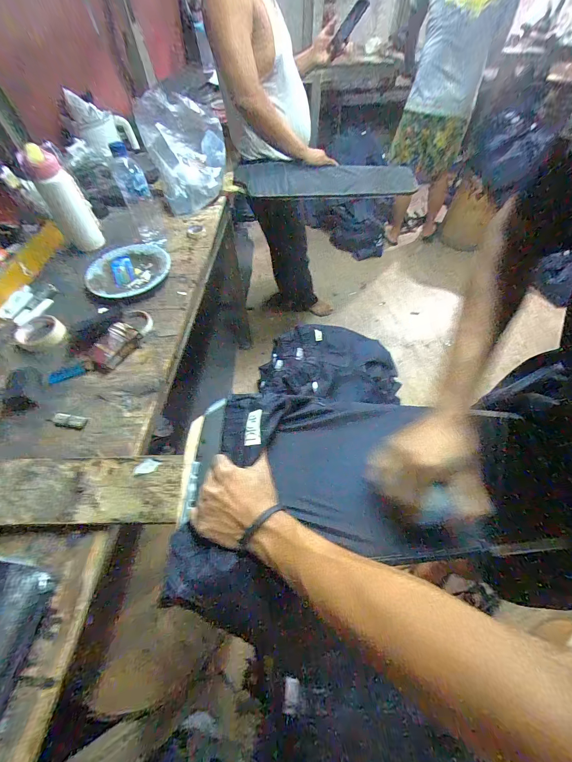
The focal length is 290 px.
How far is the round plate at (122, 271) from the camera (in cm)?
69.7
